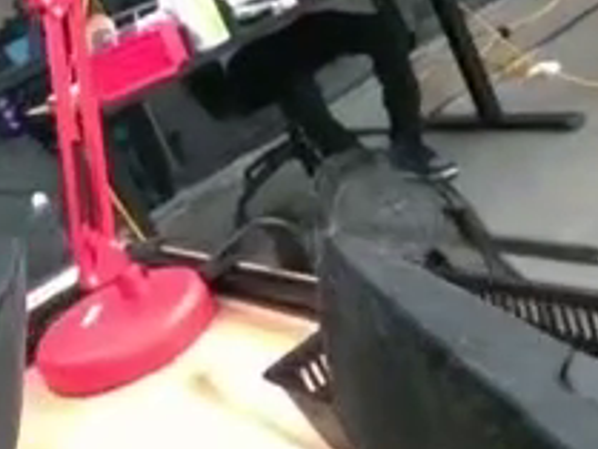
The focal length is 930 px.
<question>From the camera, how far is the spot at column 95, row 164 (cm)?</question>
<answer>Approximately 72.1 cm.</answer>
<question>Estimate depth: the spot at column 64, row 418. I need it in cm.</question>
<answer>Approximately 65.6 cm.</answer>
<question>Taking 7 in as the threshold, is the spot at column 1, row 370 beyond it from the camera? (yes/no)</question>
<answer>No.</answer>
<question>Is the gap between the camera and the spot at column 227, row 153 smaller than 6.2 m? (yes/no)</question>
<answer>Yes.</answer>
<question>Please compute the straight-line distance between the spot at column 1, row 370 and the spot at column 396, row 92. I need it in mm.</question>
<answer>Approximately 3371 mm.</answer>
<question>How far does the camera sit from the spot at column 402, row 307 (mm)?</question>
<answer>Approximately 89 mm.</answer>
